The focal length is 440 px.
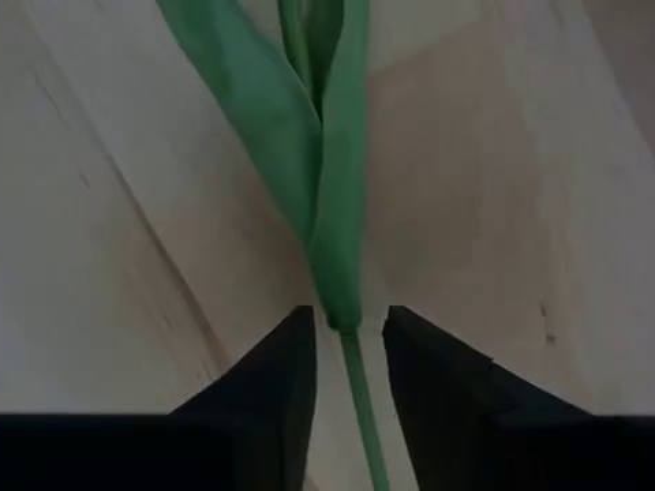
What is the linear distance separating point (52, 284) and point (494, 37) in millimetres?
125

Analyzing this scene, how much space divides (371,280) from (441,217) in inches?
0.94

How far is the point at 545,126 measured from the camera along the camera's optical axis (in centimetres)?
11.0

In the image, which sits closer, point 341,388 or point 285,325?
point 285,325

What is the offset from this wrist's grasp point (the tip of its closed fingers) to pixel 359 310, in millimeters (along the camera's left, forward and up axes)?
(-2, 5, 2)

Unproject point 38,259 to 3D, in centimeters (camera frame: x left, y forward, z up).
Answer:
(7.4, 11.0, -0.4)

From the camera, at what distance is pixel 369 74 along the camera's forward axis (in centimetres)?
10.4

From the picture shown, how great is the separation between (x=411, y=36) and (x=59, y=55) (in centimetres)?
8.2

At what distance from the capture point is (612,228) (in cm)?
11.7

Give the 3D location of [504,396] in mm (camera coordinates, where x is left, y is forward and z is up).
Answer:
(-25, 63, -21)

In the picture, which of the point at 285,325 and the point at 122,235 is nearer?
the point at 285,325

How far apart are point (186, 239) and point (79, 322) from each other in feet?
0.12

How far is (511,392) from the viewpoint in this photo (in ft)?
0.21

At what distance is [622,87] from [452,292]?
6.5 cm

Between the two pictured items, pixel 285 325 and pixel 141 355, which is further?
pixel 141 355

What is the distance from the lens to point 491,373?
71 millimetres

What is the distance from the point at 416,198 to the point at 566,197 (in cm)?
3.9

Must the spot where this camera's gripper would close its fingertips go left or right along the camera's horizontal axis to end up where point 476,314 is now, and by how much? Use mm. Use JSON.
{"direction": "right", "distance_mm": 34}

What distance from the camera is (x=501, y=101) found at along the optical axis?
0.11m

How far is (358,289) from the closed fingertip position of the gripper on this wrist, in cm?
0.9

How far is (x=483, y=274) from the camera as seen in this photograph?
4.65 inches

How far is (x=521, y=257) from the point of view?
118 millimetres

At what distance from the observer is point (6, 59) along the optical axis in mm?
99

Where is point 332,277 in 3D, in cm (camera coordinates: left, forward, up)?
(-0.1, 11.0, -0.8)

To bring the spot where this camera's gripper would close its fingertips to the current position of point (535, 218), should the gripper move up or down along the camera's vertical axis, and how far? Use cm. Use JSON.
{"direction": "up", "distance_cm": 2.6}
